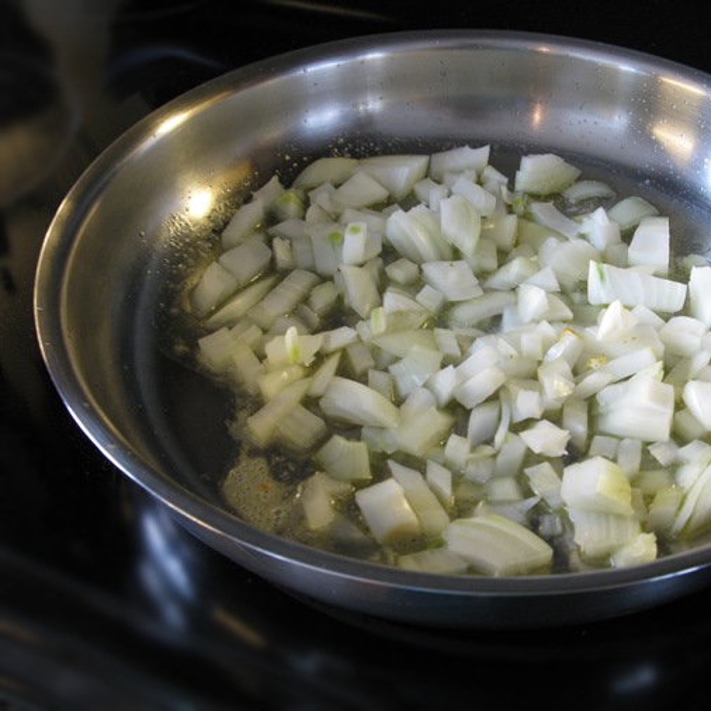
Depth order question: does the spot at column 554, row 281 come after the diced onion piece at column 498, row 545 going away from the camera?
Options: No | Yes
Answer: Yes
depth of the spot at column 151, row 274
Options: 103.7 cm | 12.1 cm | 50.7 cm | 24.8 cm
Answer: 50.7 cm
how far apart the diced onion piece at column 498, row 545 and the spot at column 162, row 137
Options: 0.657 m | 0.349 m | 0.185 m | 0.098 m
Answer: 0.185 m
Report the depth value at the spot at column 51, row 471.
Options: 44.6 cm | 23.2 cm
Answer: 44.6 cm
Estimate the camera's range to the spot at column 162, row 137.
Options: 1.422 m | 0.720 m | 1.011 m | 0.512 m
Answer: 0.512 m
